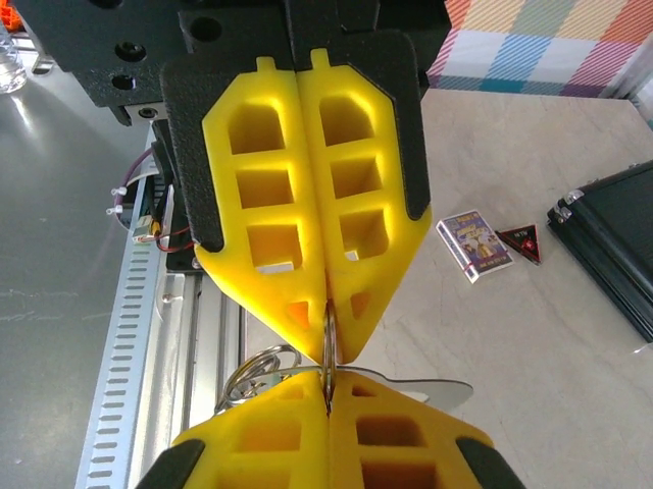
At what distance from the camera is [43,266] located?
42.8 cm

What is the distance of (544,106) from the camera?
704 mm

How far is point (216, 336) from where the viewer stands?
16.24 inches

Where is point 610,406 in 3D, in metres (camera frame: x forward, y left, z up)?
(0.424, -0.308, -0.172)

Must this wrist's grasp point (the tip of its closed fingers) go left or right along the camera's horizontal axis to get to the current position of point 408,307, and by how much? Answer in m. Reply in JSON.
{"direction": "right", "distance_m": 0.098}

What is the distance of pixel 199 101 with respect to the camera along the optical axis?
7.5 centimetres

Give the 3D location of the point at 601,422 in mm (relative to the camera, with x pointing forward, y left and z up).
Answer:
(414, -291, -184)

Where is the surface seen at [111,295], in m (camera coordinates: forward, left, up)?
(0.421, 0.222, -0.053)

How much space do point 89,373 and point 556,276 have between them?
0.541 meters

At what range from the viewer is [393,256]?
8.4cm

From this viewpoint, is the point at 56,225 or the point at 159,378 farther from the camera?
the point at 56,225

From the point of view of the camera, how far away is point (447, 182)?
57.1 cm

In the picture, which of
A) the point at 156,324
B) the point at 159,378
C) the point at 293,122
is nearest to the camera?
the point at 293,122

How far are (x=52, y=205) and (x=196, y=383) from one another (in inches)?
11.04

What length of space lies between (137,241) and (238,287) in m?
0.425

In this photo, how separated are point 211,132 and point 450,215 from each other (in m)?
0.501

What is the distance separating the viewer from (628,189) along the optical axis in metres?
0.506

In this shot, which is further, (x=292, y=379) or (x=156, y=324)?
(x=156, y=324)

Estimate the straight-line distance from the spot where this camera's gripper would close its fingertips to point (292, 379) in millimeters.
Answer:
12

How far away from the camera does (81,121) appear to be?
546mm

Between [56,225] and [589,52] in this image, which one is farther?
[589,52]

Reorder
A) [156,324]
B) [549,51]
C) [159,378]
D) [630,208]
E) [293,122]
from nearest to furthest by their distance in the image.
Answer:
1. [293,122]
2. [159,378]
3. [156,324]
4. [630,208]
5. [549,51]

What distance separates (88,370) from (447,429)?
1.334 feet

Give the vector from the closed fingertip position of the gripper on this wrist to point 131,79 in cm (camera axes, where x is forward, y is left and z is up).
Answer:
(1.1, 5.1, 7.9)

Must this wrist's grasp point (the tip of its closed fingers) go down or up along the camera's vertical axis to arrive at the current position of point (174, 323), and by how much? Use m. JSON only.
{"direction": "down", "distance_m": 0.045}

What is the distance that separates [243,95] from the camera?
0.076 metres

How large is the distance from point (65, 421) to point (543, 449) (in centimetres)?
45.1
